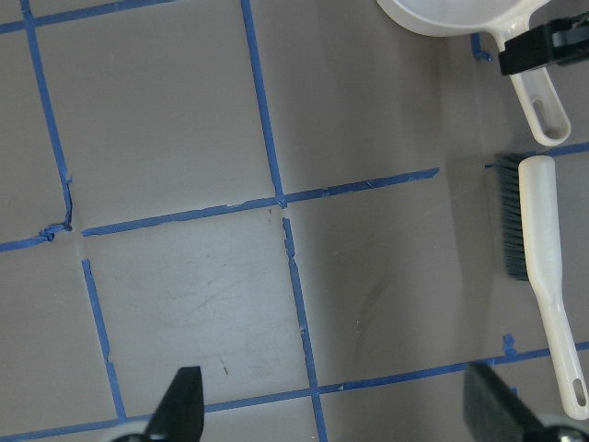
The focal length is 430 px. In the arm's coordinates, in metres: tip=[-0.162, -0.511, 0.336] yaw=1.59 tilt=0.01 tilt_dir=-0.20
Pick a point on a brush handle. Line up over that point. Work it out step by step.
Brush handle: pixel (563, 352)
Going straight down, the gripper lands at: (308, 236)
Error right in the image ≈ 0.270 m
Error up in the image ≈ -0.117 m
Image right, in the arm's axes = (cos(yaw), sin(yaw)) = (cos(1.59), sin(1.59)) = (-0.019, 1.000)
Image up, in the arm's axes = (-sin(yaw), cos(yaw)) = (-1.000, -0.019)
Move = error right · image right + error up · image up = 0.270 · (-0.019, 1.000) + (-0.117) · (-1.000, -0.019) = (0.112, 0.272) m
Goal = tip + move = (-0.162, -0.511) + (0.112, 0.272) = (-0.050, -0.239) m
Distance to move = √(0.112² + 0.272²) = 0.294 m
Lined up already (within 0.02 m)? 0.294 ≥ 0.02, so no
